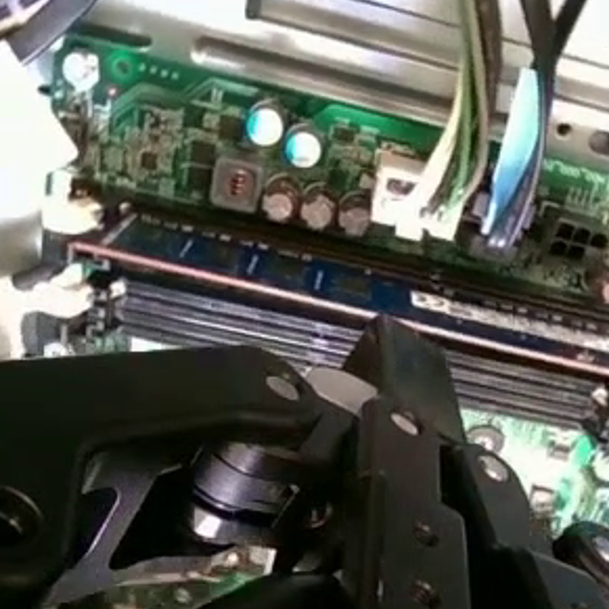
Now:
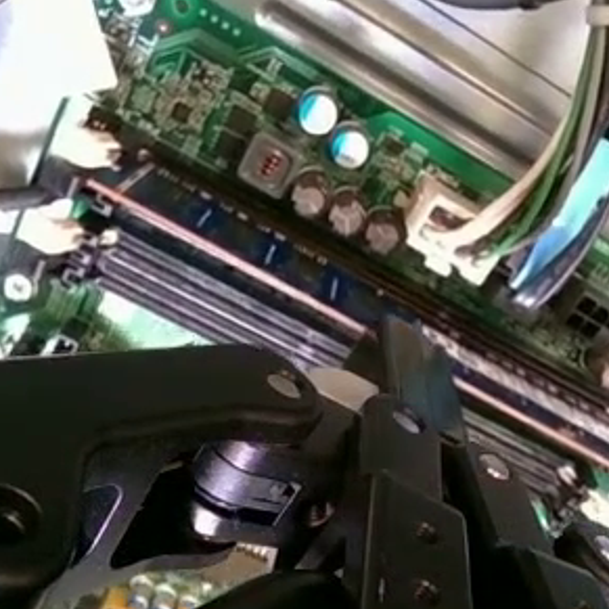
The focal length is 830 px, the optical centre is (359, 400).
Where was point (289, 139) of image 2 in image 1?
[249, 155]
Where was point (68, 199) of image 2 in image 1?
[73, 266]
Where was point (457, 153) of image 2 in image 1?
[406, 124]
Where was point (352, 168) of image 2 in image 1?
[311, 166]
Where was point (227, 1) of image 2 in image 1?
[161, 50]
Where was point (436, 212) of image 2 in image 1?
[391, 184]
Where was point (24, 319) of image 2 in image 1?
hidden
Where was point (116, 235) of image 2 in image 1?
[123, 285]
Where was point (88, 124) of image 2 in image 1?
[72, 195]
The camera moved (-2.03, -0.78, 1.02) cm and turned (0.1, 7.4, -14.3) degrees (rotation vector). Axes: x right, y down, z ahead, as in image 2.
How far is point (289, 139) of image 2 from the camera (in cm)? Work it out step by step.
Match in image 1: (249, 155)
Lens distortion: small
With the camera's turn undone = (249, 155) rotated by (-0.1, -7.4, 14.3) degrees = (205, 118)
Disparity in x = 205 − 289 = -84 px
Pixels from centre = 205 − 359 = -154 px
Depth = (focal length × move right − pixels from centre × move ahead) / disparity = (830 × (-2.03) − (-154) × 1.02) / (-84) = (-1684.9 − (-157.08)) / (-84) = -1527.82 / (-84) = 18.2 cm
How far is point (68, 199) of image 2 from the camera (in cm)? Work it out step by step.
Match in image 1: (73, 266)
Lens distortion: small
With the camera's turn undone = (73, 266) rotated by (-0.1, -7.4, 14.3) degrees = (-7, 177)
Disparity in x = -7 − 68 = -75 px
Pixels from centre = -7 − 359 = -366 px
Depth = (focal length × move right − pixels from centre × move ahead) / disparity = (830 × (-2.03) − (-366) × 1.02) / (-75) = (-1684.9 − (-373.32)) / (-75) = -1311.58 / (-75) = 17.5 cm
